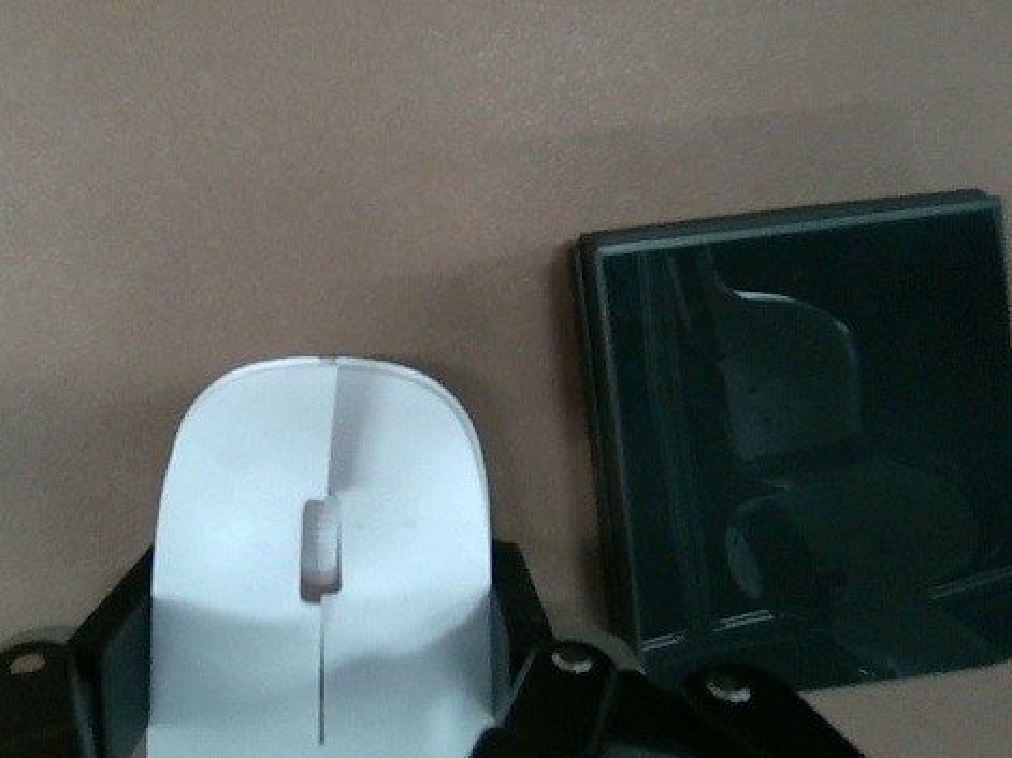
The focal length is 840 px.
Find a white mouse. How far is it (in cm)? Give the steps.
Pixel: (323, 634)
Endpoints: (153, 587), (488, 587)
Size in pixels = 488 - 153 = 335 px
Physical size ≈ 5.4 cm
Depth = focal length · physical size / size in pixels = 840 · 5.4 / 335 = 13.5 cm
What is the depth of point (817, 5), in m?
0.152
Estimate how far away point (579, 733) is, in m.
0.097
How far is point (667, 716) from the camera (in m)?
0.109
